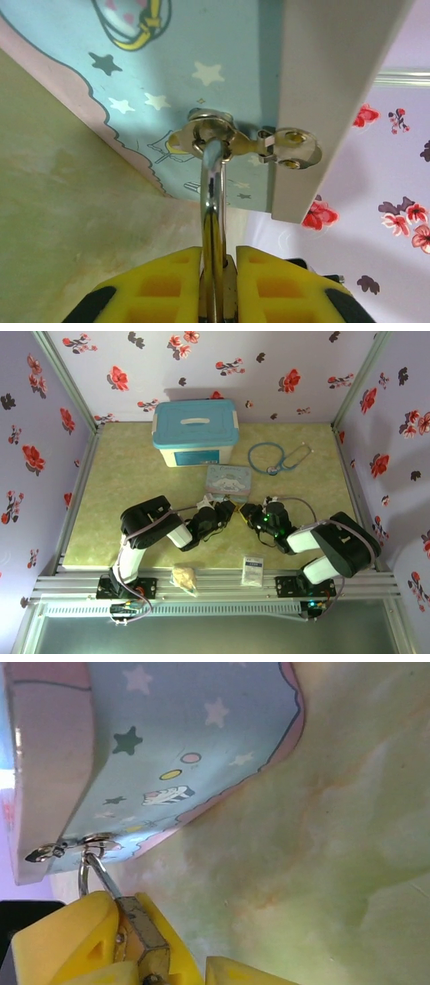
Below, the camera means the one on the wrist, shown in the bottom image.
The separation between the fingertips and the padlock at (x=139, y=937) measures 1.3 cm.
